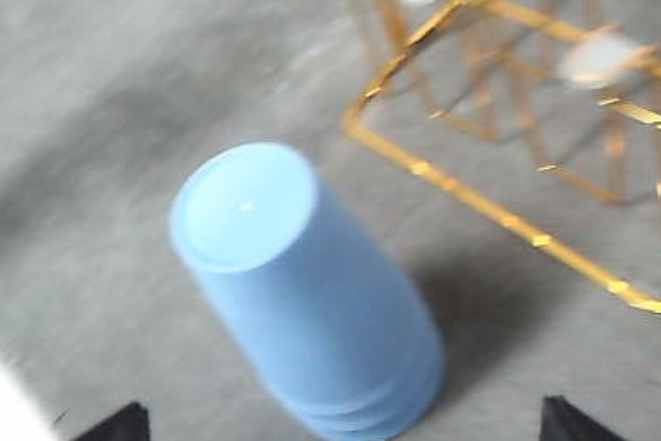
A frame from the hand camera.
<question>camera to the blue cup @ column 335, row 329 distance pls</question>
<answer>Around 0.30 metres.</answer>
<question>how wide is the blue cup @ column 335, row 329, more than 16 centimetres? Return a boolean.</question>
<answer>False</answer>
